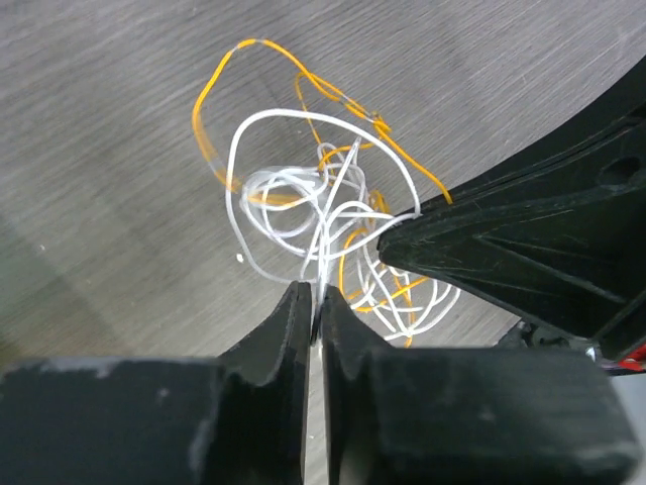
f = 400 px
1. Hey, which is nearer the camera, pixel (207, 18) or pixel (549, 24)?
pixel (207, 18)
2. How much further from the lens than pixel (349, 317) is pixel (364, 172) in cm?
roughly 15.1 cm
3. Camera-wise, pixel (20, 344) or pixel (499, 41), which is closer?
pixel (20, 344)
4. Can you measure pixel (549, 24) to pixel (20, 344) in cm?
roughly 41.3 cm
